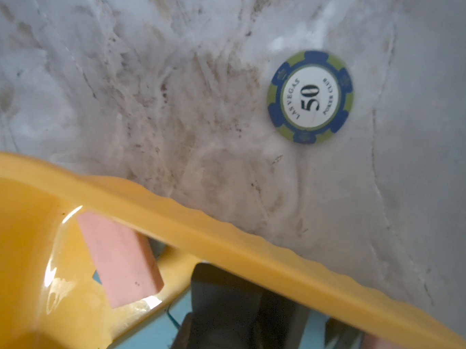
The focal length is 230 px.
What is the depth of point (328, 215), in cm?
11.9
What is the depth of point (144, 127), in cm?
11.9
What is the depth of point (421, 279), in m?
0.120
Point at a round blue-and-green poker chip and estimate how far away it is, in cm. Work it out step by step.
Pixel: (310, 92)
Edge pixels: (271, 83), (349, 110)
Size in pixels = √((349 - 271)² + (110 - 83)²) = 83 px
Real size ≈ 3.9 cm
Depth = focal length × real size / size in pixels = 230 × 3.9 / 83 = 10.8 cm
